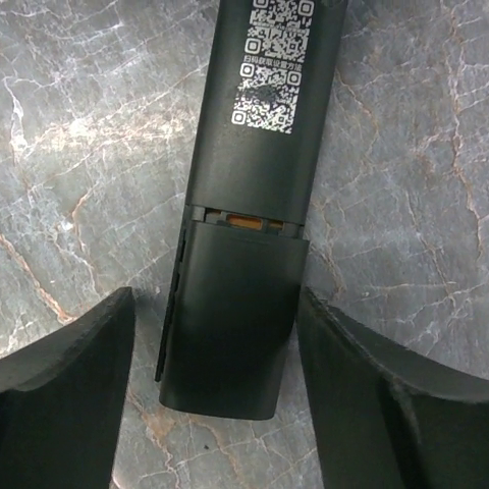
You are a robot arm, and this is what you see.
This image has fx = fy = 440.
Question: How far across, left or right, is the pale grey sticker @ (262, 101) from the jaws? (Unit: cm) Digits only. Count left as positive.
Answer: -1.4

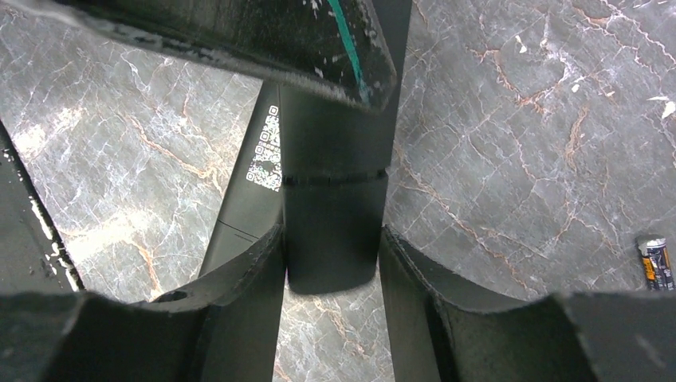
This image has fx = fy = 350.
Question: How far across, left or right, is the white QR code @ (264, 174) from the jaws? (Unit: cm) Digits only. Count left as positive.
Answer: 3.5

